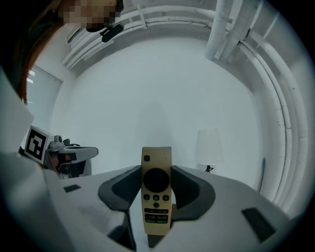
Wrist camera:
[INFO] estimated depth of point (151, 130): 548 mm
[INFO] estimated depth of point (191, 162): 465 mm
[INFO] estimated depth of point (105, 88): 716 mm
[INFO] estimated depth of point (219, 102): 489 mm
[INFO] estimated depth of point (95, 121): 666 mm
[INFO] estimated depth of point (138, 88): 625 mm
